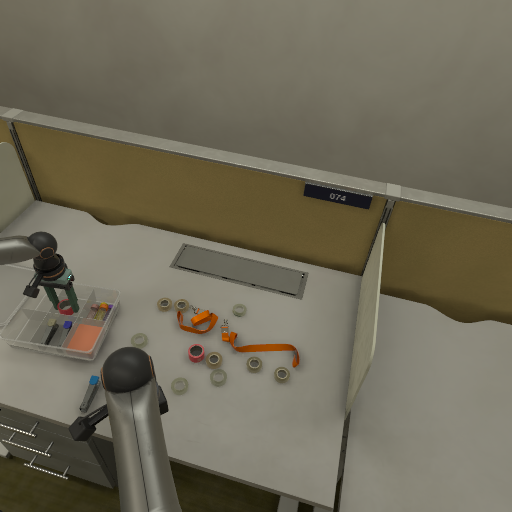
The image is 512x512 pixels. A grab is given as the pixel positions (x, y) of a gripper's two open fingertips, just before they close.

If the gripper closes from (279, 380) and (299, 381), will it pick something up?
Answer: No

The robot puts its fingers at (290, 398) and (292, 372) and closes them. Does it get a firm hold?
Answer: No

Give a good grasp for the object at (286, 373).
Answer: [[271, 372], [293, 377]]

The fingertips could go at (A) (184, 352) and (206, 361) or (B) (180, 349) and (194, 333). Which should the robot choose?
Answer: A

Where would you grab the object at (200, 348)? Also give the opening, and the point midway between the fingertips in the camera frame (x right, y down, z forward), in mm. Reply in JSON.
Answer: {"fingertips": [[184, 356], [208, 353]], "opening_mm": 64, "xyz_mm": [-159, 266, 1131]}

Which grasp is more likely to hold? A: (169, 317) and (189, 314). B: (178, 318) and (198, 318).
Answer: A

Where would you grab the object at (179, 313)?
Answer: [[168, 318], [190, 312]]

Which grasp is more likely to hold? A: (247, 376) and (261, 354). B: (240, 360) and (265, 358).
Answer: A

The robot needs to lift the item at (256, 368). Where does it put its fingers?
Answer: [[243, 355], [262, 374]]

